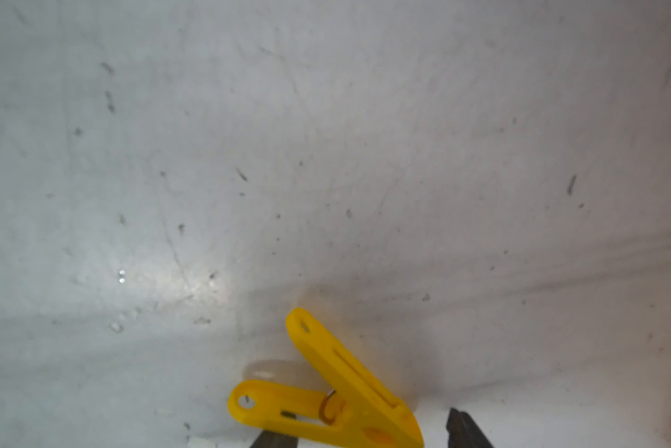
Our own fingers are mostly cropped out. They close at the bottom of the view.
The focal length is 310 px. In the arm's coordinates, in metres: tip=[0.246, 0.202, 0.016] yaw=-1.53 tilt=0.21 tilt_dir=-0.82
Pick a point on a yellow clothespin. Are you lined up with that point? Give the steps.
Yellow clothespin: pixel (324, 398)
Going straight down, the gripper lands at: (375, 429)
Error right in the picture ≈ -0.014 m
Error up in the picture ≈ 0.014 m
Picture right, in the arm's axes = (cos(yaw), sin(yaw)) = (cos(-1.53), sin(-1.53)) = (0.041, -0.999)
Picture up, in the arm's axes = (-sin(yaw), cos(yaw)) = (0.999, 0.041)
Move = error right · picture right + error up · picture up = -0.014 · (0.041, -0.999) + 0.014 · (0.999, 0.041) = (0.013, 0.015) m
Target = tip + move = (0.246, 0.202) + (0.013, 0.015) = (0.259, 0.217) m
Length of the move = √(0.013² + 0.015²) = 0.01985 m
Lined up (within 0.02 m)? 0.01985 < 0.02, so yes
